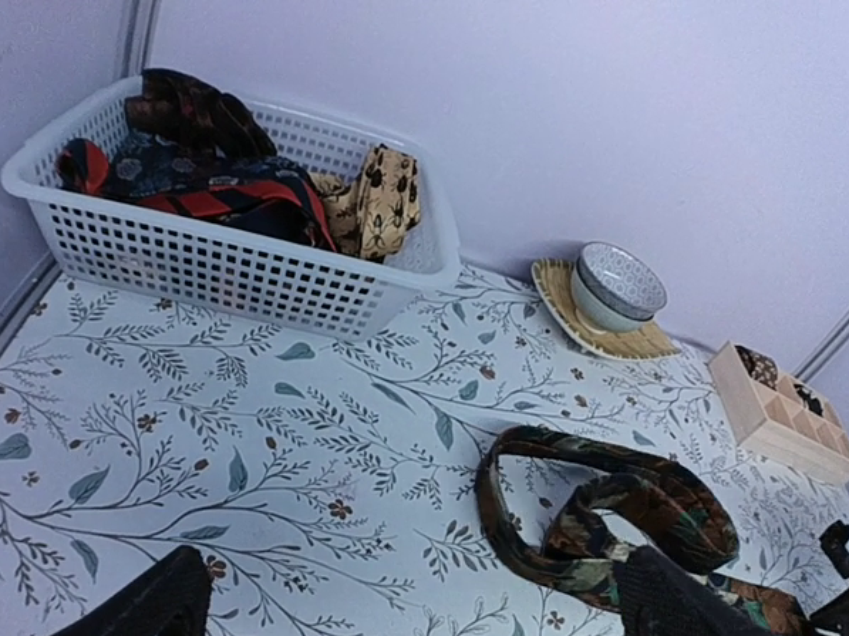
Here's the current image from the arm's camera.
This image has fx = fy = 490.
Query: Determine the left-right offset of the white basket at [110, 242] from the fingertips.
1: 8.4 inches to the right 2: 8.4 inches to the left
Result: 2: 8.4 inches to the left
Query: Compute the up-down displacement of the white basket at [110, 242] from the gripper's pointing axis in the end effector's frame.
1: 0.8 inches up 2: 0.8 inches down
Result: 1: 0.8 inches up
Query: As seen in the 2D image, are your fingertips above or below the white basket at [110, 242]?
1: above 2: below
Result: 2: below
